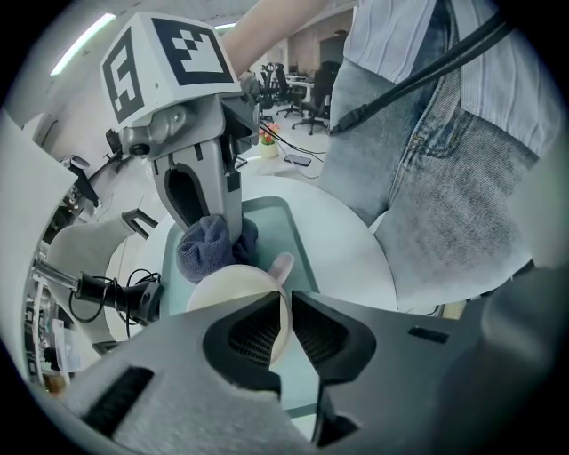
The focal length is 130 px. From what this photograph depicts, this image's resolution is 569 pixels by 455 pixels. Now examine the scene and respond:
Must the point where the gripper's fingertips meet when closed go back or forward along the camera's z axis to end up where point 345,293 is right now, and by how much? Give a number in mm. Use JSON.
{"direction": "forward", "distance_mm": 61}

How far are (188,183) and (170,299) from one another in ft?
0.631

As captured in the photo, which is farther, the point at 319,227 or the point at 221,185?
the point at 319,227

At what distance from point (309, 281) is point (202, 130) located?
197 mm

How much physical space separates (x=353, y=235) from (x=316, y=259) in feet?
0.270

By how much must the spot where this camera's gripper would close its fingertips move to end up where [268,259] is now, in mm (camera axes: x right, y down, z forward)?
(-31, -4, 87)

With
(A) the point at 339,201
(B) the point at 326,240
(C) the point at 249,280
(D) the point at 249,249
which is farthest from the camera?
(A) the point at 339,201

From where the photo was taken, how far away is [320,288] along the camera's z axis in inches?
6.93

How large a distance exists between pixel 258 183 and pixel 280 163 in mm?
592

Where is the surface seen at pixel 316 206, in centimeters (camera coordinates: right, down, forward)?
(6.1, -3.8, 25.2)

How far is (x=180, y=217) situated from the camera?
0.385 ft

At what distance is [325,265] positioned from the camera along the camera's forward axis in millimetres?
193

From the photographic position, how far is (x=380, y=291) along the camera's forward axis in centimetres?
16.7

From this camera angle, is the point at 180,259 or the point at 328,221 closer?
the point at 180,259

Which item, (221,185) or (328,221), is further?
(328,221)

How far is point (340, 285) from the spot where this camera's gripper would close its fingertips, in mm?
105

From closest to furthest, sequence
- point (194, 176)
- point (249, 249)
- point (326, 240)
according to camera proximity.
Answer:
point (194, 176) < point (249, 249) < point (326, 240)

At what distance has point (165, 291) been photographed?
165 mm

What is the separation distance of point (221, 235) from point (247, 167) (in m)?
0.797

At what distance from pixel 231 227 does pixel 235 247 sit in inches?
1.25

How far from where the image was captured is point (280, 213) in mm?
240

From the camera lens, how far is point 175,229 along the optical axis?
22.9 cm

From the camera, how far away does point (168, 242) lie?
21.0cm

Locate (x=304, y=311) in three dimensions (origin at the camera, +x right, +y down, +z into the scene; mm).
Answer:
(14, 61, 86)

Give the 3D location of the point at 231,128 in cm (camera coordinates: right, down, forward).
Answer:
(-4.1, -7.7, 8.8)

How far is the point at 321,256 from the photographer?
0.201 meters

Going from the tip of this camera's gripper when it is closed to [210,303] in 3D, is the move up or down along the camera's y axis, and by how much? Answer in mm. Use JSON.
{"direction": "down", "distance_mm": 22}
